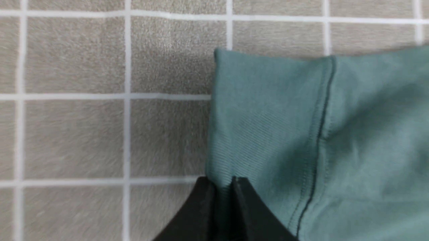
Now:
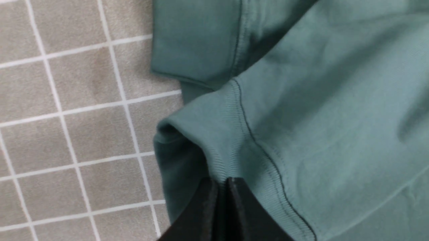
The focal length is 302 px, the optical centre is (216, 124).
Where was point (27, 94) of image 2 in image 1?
out of view
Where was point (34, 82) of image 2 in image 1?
out of view
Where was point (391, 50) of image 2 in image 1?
out of view
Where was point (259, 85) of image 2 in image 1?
out of view
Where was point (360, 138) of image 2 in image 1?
out of view
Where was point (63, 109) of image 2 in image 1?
out of view
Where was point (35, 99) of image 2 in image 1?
out of view
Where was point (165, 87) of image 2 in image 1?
out of view
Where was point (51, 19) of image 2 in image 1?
out of view
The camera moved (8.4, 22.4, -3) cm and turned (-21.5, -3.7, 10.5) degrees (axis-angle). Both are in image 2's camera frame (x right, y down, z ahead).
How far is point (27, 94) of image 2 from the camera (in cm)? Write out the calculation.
Same point in image 1: out of view, so can't triangulate
Depth by eye ≈ 21.0 cm
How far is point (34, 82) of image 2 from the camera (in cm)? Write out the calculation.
Same point in image 1: out of view, so can't triangulate
Depth by eye ≈ 20.8 cm
